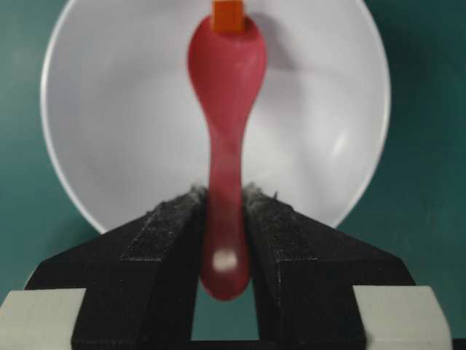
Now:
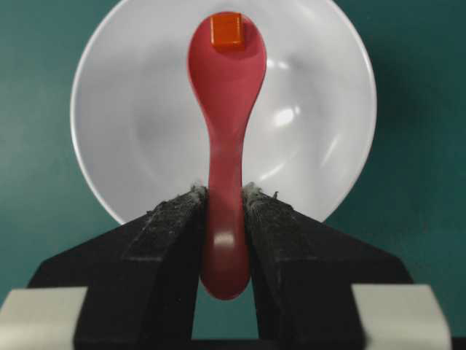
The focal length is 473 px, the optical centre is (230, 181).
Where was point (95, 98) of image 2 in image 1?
[70, 84]
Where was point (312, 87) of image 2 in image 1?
[319, 70]
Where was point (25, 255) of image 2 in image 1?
[10, 234]
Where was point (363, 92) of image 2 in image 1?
[376, 92]
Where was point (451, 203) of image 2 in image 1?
[463, 199]
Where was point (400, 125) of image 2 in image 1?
[416, 110]
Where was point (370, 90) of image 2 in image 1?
[384, 91]
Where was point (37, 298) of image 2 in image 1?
on the gripper
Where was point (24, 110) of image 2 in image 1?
out of view
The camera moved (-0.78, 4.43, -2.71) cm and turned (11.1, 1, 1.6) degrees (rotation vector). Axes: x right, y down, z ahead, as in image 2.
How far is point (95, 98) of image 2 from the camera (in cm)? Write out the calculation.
Same point in image 1: (70, 84)
Lens distortion: small
Without the rotation = (70, 84) rotated by (-11.1, -1, -1.6) degrees = (63, 181)
Parallax in y = 181 - 98 = 83 px
Pixels from centre = 181 - 181 = 0 px
Depth = (focal length * move down - pixels from centre * move ahead) / parallax = (473 * 4.43 - 0 * (-2.71)) / 83 = (2095.39 - 0) / 83 = 2095.39 / 83 = 25.2 cm
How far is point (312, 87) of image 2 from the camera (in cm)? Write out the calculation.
Same point in image 1: (319, 70)
Lens distortion: small
Without the rotation = (319, 70) rotated by (-11.1, -1, -1.6) degrees = (306, 162)
Parallax in y = 162 - 87 = 75 px
Pixels from centre = 162 - 181 = -19 px
Depth = (focal length * move down - pixels from centre * move ahead) / parallax = (473 * 4.43 - (-19) * (-2.71)) / 75 = (2095.39 - 51.49) / 75 = 2043.9 / 75 = 27.3 cm
